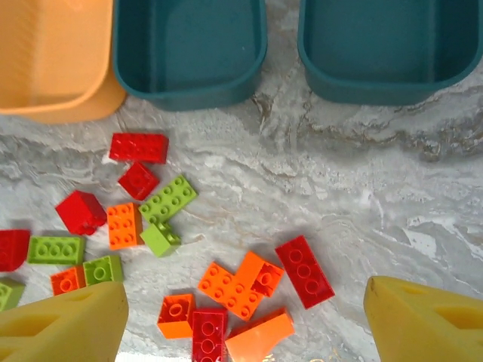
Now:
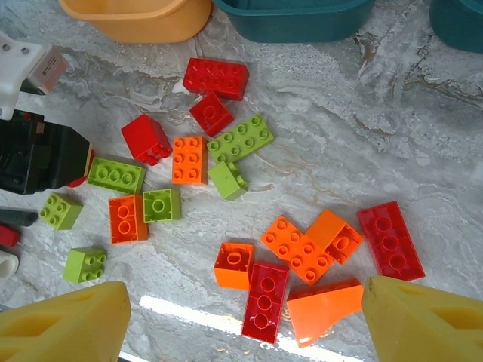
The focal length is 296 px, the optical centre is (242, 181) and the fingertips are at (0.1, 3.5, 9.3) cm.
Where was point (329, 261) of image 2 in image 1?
[258, 296]
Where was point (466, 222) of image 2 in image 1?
[362, 241]
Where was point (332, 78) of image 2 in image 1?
[239, 134]
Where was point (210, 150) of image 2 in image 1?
[142, 213]
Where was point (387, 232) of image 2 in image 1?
[300, 263]
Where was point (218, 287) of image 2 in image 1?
[166, 340]
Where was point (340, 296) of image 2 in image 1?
[269, 327]
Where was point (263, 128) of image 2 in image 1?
[185, 187]
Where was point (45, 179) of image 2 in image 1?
out of view
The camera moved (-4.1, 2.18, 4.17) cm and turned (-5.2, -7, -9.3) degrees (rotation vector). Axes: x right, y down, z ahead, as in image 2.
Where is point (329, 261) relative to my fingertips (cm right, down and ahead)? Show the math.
Match in image 1: (258, 296)
Lens distortion: small
Corrected for the turn = (258, 296) rotated by (5.2, 7, 9.3) degrees = (277, 271)
Disparity in x = 277 − 329 = -52 px
Pixels from centre = 277 − 242 = 35 px
Depth = (focal length × move right − pixels from centre × move ahead) ÷ disparity = (296 × (-4.1) − 35 × 4.17) ÷ (-52) = (-1213.6 − 145.95) ÷ (-52) = -1359.55 ÷ (-52) = 26.1 cm
Right of the camera = (x − centre x) × depth ÷ focal length = (329 − 242) × 26.1 ÷ 296 = 7.7 cm
Down from the camera = (y − centre y) × depth ÷ focal length = (261 − 181) × 26.1 ÷ 296 = 7.1 cm
From the fingertips = (right, down, depth) − fingertips = (7.7, 7.1, 26.1) − (0.1, 3.5, 9.3) = (7.6, 3.6, 16.8) cm
If I closed now, would that point be between the fingertips? no
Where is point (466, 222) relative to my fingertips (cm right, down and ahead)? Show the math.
Match in image 1: (362, 241)
Lens distortion: small
Corrected for the turn = (362, 241) rotated by (5.2, 7, 9.3) degrees = (394, 238)
Disparity in x = 394 − 466 = -72 px
Pixels from centre = 394 − 242 = 152 px
Depth = (focal length × move right − pixels from centre × move ahead) ÷ disparity = (296 × (-4.1) − 152 × 4.17) ÷ (-72) = (-1213.6 − 633.84) ÷ (-72) = -1847.44 ÷ (-72) = 25.7 cm
Right of the camera ≈ 19.7 cm
Down from the camera ≈ 3.6 cm
From the fingertips = (right, down, depth) − fingertips = (19.7, 3.6, 25.7) − (0.1, 3.5, 9.3) = (19.6, 0.1, 16.4) cm
If I closed now, would that point be between the fingertips? no
